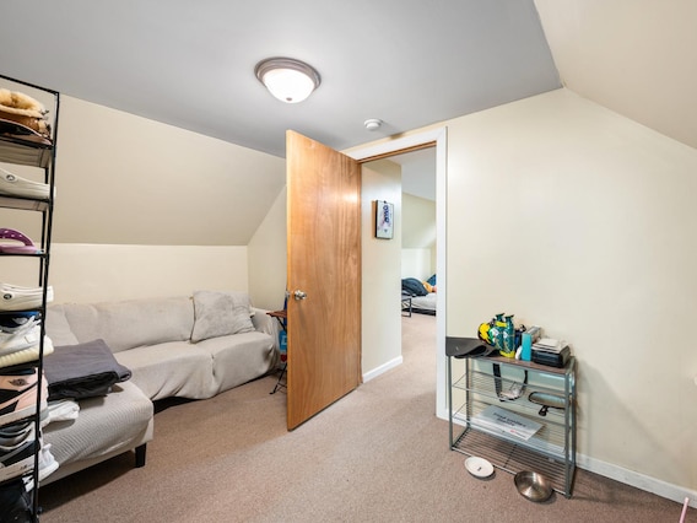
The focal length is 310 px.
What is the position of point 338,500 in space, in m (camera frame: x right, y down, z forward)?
(-0.05, 1.17, 1.53)

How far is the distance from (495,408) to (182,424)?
7.07 feet

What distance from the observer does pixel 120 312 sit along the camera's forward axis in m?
2.74

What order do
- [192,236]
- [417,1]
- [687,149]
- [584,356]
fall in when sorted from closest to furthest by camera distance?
[417,1]
[687,149]
[584,356]
[192,236]

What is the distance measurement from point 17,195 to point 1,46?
977 millimetres

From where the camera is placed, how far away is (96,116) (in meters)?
2.12

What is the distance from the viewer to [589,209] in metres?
1.66

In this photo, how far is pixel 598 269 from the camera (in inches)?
64.5

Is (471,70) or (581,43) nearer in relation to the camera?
(581,43)

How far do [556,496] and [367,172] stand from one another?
2.60 metres

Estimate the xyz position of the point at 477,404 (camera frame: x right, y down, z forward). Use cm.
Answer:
(90, 99, 211)

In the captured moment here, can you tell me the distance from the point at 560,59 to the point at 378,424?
2.40m

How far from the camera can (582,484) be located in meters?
1.58

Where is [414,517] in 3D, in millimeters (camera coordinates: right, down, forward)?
(307, 1177, 1417)

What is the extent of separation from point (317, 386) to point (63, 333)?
187cm

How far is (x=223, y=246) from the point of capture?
3771 millimetres

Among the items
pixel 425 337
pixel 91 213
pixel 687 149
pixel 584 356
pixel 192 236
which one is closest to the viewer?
pixel 687 149

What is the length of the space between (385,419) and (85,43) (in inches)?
107

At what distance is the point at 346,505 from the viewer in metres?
1.50

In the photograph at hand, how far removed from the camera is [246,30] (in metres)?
1.34

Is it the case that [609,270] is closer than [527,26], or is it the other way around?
[527,26]

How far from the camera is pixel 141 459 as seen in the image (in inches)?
71.2
